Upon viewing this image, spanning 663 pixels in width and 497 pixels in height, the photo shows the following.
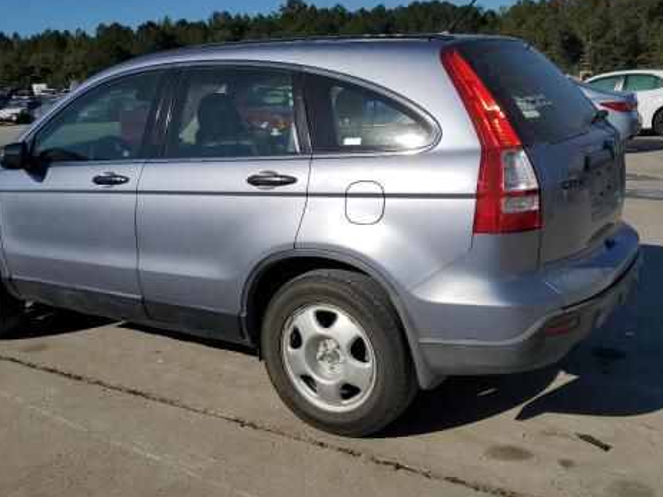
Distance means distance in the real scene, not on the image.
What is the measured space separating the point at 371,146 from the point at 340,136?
0.57 feet

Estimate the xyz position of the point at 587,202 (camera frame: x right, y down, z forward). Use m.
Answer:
(1.11, -0.20, 3.42)

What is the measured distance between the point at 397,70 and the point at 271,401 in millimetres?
1773

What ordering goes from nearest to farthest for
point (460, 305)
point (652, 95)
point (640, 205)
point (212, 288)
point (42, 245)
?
point (460, 305), point (212, 288), point (42, 245), point (640, 205), point (652, 95)

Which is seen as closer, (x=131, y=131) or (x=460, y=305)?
(x=460, y=305)

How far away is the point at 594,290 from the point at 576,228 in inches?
10.8

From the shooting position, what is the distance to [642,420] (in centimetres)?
368

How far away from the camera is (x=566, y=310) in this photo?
3.16 metres

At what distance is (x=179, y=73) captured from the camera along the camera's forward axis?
4026mm

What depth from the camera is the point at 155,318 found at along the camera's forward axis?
4.11 meters

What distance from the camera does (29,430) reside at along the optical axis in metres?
3.69

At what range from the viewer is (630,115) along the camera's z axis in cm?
1450

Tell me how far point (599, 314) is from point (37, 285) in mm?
3169

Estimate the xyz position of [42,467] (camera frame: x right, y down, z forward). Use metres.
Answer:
(-1.27, 0.97, 3.33)

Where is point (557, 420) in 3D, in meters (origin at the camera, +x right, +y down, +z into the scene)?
(1.07, 0.82, 3.71)

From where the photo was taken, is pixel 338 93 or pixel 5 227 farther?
pixel 5 227

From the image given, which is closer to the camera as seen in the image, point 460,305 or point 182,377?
point 460,305

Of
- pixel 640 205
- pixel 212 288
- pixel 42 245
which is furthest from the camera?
pixel 640 205

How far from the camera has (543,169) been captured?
10.2 ft

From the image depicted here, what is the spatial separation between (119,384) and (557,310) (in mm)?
2401

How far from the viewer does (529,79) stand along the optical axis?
11.7 feet

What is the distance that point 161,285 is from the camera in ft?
13.0

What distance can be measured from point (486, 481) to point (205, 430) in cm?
133
